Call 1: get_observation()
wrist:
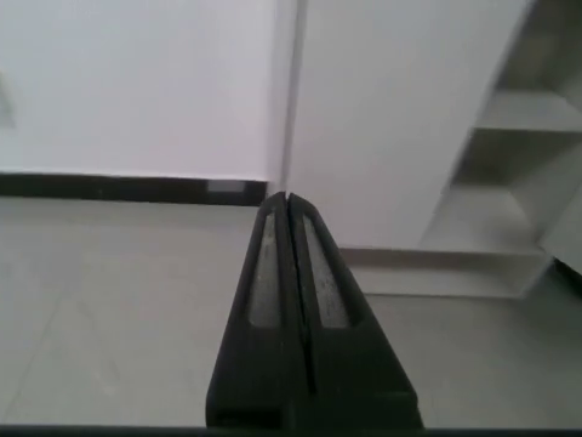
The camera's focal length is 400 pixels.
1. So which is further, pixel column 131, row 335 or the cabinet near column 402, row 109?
pixel column 131, row 335
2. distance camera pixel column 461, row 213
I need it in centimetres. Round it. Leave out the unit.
66
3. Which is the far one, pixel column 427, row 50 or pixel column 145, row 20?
pixel column 145, row 20
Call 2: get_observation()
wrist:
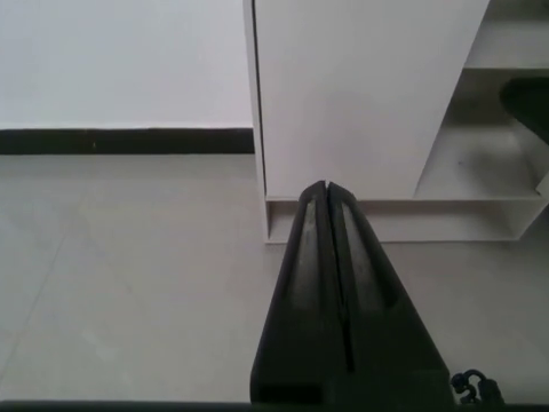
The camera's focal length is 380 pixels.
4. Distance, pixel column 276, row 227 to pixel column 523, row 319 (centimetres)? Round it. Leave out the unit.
41
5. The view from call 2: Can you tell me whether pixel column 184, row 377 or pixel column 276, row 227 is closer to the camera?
pixel column 184, row 377
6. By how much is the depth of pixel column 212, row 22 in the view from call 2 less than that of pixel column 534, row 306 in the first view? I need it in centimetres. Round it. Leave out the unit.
17
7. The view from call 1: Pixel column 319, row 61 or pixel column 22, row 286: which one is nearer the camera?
pixel column 319, row 61
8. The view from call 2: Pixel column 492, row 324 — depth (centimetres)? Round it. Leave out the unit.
53
